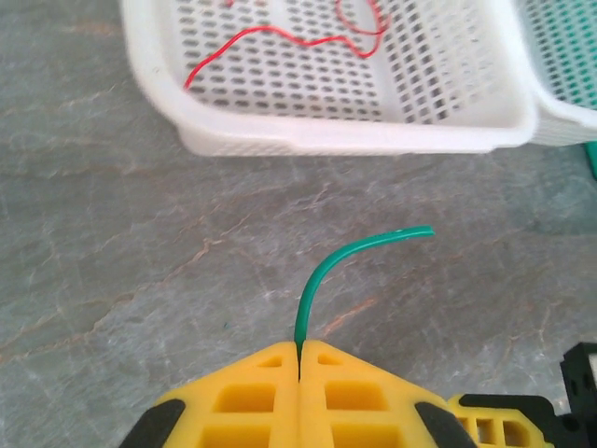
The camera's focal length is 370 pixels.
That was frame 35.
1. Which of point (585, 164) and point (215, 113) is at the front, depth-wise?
point (215, 113)
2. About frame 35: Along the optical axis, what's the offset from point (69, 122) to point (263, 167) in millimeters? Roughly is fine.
50
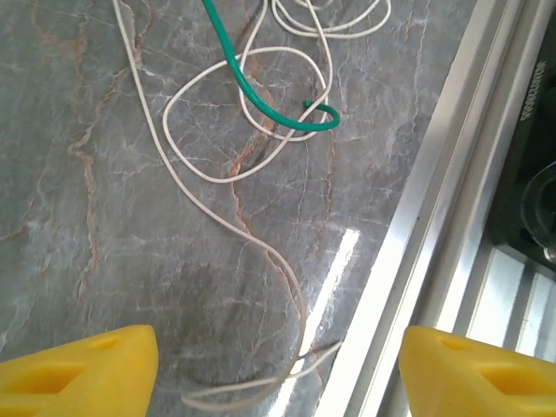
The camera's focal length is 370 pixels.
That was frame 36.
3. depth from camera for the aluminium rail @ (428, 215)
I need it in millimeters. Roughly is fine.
188
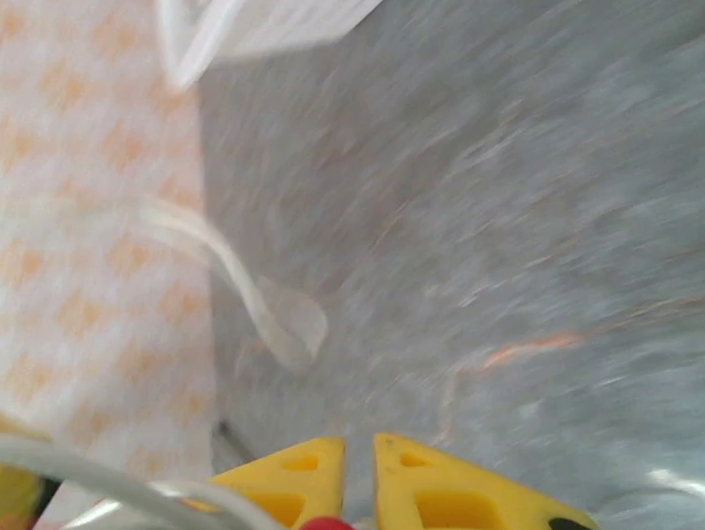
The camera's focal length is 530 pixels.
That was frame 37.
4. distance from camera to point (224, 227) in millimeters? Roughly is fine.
615
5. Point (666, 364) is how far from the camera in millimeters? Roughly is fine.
168
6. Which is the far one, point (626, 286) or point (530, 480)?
point (530, 480)
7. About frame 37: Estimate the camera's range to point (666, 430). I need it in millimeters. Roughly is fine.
170
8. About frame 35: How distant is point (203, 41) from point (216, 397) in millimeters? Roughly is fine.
267
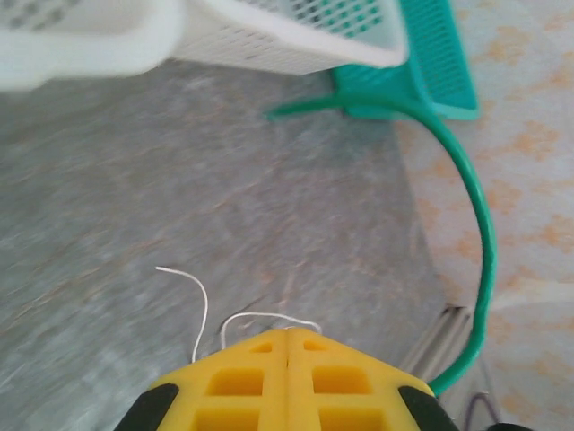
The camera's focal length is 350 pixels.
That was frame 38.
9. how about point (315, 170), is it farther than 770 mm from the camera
No
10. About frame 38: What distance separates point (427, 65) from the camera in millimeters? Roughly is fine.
548
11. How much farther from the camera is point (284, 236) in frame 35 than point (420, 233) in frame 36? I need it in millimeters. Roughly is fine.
80
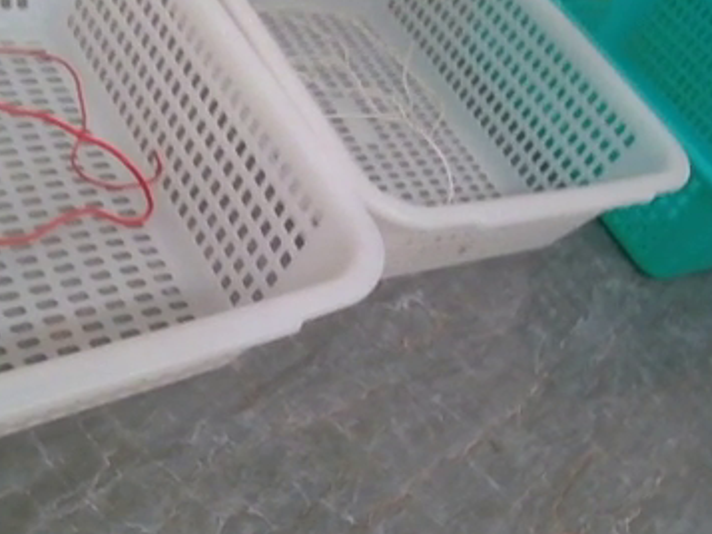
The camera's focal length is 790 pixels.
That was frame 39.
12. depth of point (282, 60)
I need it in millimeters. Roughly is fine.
405
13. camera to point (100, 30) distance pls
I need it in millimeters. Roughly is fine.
472
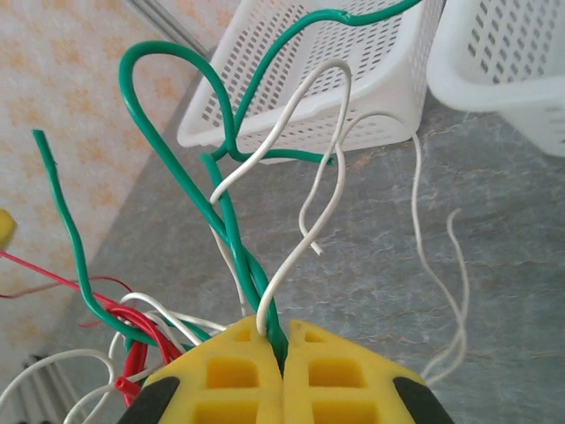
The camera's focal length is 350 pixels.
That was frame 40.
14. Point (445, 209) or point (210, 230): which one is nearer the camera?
point (445, 209)
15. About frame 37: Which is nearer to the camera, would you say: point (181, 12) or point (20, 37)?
point (181, 12)
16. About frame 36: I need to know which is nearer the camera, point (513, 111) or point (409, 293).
point (409, 293)
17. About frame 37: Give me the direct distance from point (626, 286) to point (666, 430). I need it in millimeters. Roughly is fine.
48
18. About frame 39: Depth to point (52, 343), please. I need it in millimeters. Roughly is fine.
364
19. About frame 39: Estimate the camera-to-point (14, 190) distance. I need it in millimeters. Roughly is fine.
411
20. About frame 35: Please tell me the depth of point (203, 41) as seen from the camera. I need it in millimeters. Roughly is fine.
269
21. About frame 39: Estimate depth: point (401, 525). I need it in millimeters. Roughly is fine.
382
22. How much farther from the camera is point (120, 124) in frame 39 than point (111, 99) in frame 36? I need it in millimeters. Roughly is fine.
303
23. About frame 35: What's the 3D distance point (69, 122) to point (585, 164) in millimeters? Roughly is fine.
582
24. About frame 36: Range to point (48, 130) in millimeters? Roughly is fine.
150
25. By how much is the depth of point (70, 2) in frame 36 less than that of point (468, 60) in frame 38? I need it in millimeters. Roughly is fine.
379
